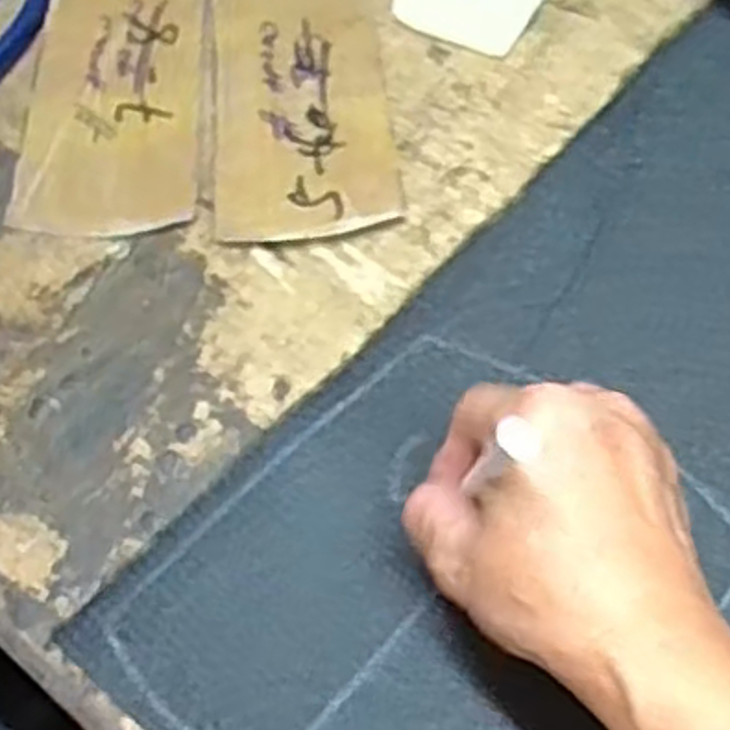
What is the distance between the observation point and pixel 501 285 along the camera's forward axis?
41.8cm

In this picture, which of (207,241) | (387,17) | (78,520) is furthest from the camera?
(387,17)

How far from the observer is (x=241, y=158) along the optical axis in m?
0.462

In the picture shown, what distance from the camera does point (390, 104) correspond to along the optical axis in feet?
1.539

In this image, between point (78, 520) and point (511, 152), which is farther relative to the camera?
point (511, 152)

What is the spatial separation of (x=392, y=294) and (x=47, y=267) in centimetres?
13.4

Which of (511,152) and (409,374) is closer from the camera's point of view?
(409,374)

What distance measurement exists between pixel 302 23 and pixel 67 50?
9.7 centimetres

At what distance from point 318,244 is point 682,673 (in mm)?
242

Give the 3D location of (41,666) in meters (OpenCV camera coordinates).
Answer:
(-0.108, 0.102, 0.370)

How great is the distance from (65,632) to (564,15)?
32.0 centimetres

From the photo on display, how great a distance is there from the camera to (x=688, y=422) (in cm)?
38.0

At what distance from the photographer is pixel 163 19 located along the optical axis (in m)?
0.505

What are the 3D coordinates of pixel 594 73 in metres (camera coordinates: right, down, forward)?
(0.095, -0.118, 0.466)

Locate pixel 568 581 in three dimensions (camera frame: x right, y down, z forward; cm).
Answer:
(5.2, 5.5, 27.1)

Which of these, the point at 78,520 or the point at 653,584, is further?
the point at 78,520

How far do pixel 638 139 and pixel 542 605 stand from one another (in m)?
0.236

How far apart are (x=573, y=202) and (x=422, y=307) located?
0.074m

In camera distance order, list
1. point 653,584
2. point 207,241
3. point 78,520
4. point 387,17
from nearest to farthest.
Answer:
1. point 653,584
2. point 78,520
3. point 207,241
4. point 387,17

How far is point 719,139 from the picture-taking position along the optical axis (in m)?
0.439

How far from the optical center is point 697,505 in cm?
36.4

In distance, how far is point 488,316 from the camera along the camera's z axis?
411 millimetres

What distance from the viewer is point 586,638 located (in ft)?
0.866
